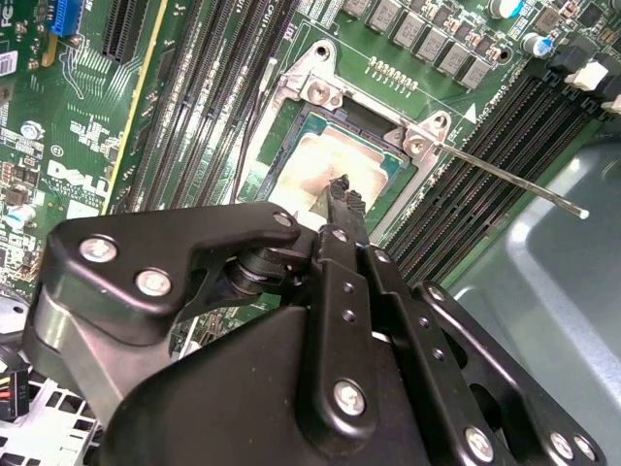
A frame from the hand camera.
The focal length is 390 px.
The depth of the point at <77, 235> is 0.070 meters.
The depth of the point at <67, 104> is 0.154 meters.
The depth of the point at <241, 220> is 0.103 meters.
The depth of the point at <238, 259> is 0.108 meters.
The depth of the point at <199, 14> is 0.136 meters.
The depth of the point at <560, 78> is 0.138 meters.
The point at <504, 223> is at a depth of 0.187 meters.
The straight-line distance between the point at <560, 78> and the point at <199, 14> is 0.133 meters.
